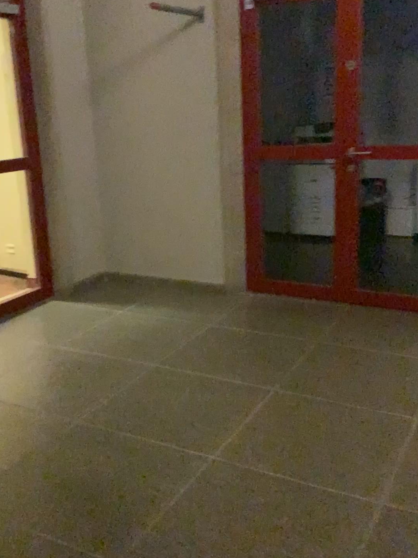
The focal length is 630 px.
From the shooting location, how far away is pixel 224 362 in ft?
11.7

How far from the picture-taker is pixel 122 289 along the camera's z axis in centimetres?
492

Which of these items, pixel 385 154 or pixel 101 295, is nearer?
pixel 385 154

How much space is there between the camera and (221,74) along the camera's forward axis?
4366mm

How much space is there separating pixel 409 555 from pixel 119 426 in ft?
4.46

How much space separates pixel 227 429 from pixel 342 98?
2375 mm

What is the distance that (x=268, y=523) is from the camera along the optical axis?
88.1 inches

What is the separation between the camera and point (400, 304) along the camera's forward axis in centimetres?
428

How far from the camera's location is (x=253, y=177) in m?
4.64

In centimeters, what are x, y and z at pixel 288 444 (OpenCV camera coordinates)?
(34, 70, 271)

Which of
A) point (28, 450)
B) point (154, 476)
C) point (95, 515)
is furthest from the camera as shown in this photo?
point (28, 450)

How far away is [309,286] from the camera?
4605 millimetres

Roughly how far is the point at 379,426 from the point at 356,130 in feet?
7.28

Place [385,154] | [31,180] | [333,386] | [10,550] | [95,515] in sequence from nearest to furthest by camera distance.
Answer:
[10,550]
[95,515]
[333,386]
[385,154]
[31,180]

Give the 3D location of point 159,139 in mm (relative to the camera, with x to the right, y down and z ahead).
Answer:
(-376, -1072, 4749)

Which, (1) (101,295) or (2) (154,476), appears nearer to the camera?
(2) (154,476)

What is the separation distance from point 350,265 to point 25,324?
227 cm

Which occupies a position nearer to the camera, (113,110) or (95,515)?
(95,515)

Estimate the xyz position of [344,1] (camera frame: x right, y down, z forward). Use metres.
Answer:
(0.88, -1.78, 3.93)

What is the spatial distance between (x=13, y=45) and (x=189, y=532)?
3.64 metres

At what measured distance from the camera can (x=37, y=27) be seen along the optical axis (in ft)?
14.7

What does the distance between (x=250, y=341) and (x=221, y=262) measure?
1136 mm

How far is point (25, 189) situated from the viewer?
4.74m
